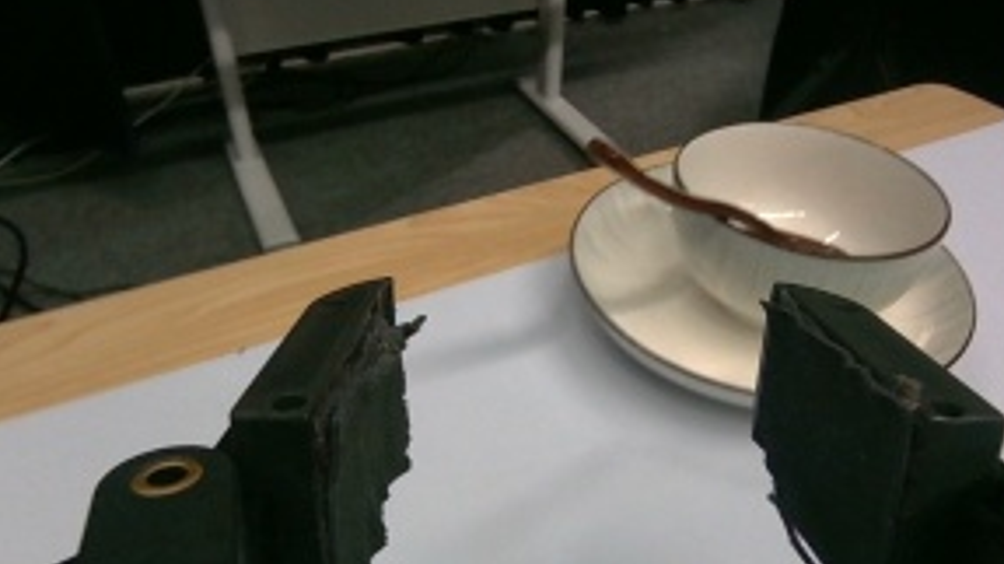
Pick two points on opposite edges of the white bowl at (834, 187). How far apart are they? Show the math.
Physical span: about 11.2 cm
Edges: (673, 222), (949, 222)
Span in pixels = 949 - 673 = 276 px
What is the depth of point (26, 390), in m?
0.35
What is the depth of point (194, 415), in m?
0.32
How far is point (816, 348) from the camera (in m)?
0.09
